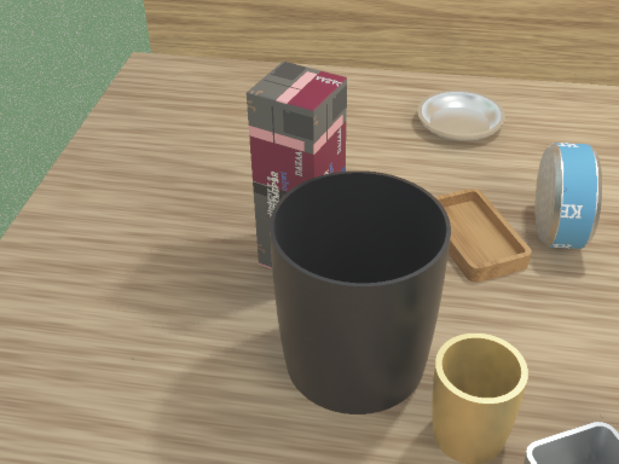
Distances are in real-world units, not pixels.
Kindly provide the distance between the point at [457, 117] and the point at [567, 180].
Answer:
22 cm
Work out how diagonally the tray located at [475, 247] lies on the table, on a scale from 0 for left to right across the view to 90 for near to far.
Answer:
71°
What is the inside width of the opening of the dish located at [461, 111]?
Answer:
8 cm
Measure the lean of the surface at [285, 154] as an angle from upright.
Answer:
0°
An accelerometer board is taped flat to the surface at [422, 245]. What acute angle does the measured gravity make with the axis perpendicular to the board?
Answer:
88°
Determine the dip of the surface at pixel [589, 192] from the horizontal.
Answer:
49°
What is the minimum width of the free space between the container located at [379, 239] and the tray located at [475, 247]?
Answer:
7 cm
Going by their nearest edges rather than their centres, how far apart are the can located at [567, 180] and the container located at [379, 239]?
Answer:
13 cm
